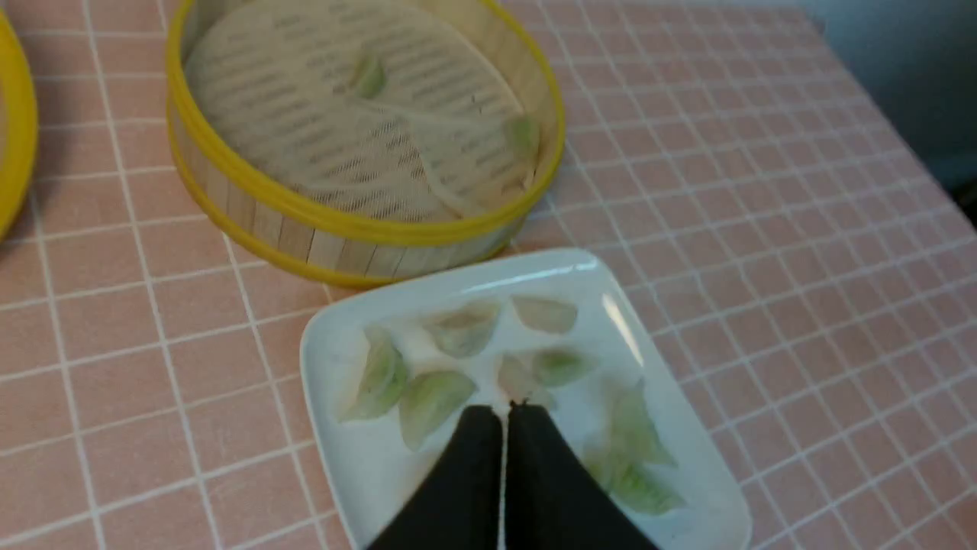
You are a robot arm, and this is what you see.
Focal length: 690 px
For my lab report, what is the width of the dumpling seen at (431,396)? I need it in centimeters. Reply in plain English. A grasp on the dumpling seen at (431,396) requires a jaw opening of about 3.1 cm.
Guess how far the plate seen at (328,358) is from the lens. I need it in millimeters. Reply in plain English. The distance from the camera to the plate seen at (328,358) is 392 mm.
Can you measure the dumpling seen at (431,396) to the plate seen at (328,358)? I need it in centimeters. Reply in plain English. The segment joining the dumpling seen at (431,396) and the plate seen at (328,358) has a length of 6.4 cm.
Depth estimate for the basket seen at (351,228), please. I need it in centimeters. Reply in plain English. The basket seen at (351,228) is at a depth of 39.0 cm.
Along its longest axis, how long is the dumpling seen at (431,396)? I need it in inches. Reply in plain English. The real-world length of the dumpling seen at (431,396) comes to approximately 2.0 in.
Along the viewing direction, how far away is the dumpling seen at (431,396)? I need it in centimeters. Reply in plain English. The dumpling seen at (431,396) is at a depth of 40.5 cm.
